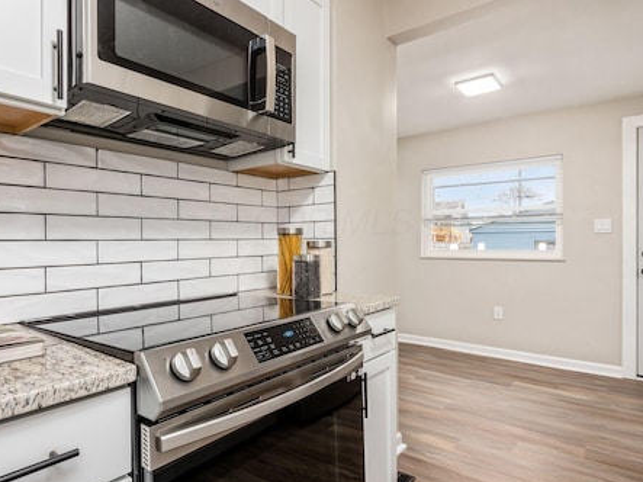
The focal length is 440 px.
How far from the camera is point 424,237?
474 centimetres

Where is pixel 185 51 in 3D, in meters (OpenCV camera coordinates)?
(-0.38, -0.54, 1.23)

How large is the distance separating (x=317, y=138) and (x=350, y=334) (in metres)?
0.84

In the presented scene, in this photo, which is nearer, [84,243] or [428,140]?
[84,243]

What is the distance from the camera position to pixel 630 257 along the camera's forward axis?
3.58m

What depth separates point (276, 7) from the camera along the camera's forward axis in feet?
5.33

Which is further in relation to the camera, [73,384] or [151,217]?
[151,217]

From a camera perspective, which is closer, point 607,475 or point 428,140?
point 607,475

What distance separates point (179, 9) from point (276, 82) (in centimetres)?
40

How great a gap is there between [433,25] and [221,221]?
1.41 meters

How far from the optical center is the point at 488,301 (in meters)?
4.31

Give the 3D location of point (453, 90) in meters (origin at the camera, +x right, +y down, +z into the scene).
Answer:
(1.02, -1.16, 3.38)

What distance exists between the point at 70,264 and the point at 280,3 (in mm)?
1186

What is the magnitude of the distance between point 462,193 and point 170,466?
4.14 metres

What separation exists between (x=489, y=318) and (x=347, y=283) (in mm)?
2786

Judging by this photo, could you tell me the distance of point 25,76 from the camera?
969 millimetres

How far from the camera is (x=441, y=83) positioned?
324 cm

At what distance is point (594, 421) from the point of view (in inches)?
111

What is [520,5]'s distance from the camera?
2.12 metres

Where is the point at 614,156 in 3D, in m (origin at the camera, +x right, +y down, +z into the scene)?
(2.40, -0.70, 3.63)

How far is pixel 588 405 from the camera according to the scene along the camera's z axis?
308 centimetres

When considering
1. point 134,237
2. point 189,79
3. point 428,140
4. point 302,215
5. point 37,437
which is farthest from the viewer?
point 428,140

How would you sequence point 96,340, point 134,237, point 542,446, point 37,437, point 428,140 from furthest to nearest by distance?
point 428,140 → point 542,446 → point 134,237 → point 96,340 → point 37,437
